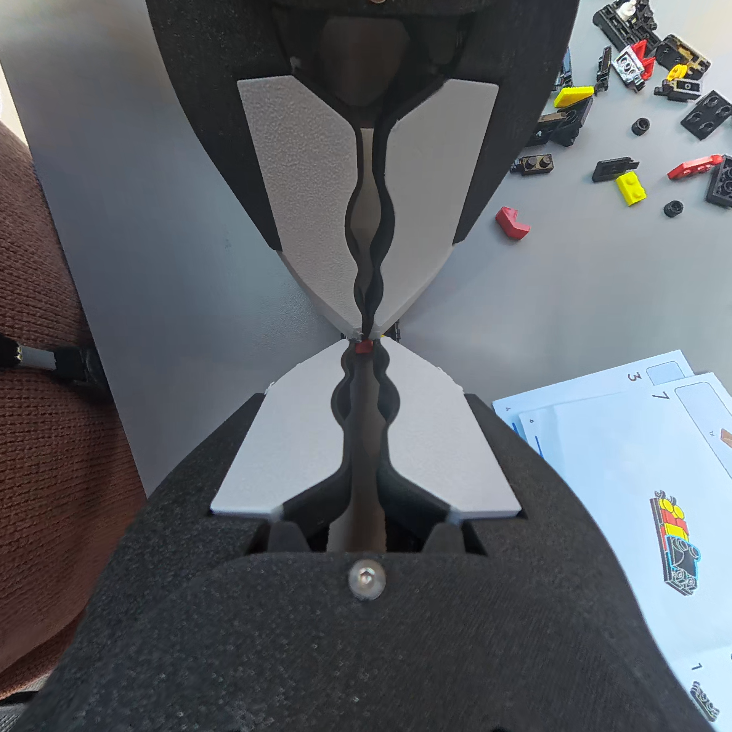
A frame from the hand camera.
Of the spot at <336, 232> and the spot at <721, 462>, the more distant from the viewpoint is the spot at <721, 462>.
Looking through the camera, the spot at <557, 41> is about 69 mm away.
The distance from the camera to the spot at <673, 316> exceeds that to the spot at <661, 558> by 33 mm.
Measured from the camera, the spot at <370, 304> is 123 mm away.
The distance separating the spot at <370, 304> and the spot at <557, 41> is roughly 83 mm.
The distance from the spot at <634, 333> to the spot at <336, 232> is 163 mm.
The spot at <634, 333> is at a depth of 159 mm.
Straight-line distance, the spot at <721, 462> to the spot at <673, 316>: 72 mm.
